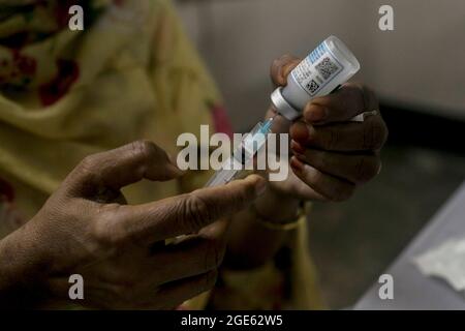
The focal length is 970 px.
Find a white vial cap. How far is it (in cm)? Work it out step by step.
Pixel: (283, 106)
Edge pixels: (273, 91), (293, 119)
Size in the image = sqrt((293 - 273)^2 + (119 - 91)^2) = 34 px
Physical size ≈ 2.0 cm
Depth = focal length * physical size / size in the image = 970 * 2.0 / 34 = 57.1 cm
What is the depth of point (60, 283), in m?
0.569
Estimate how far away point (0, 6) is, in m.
0.647
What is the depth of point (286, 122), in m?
0.571
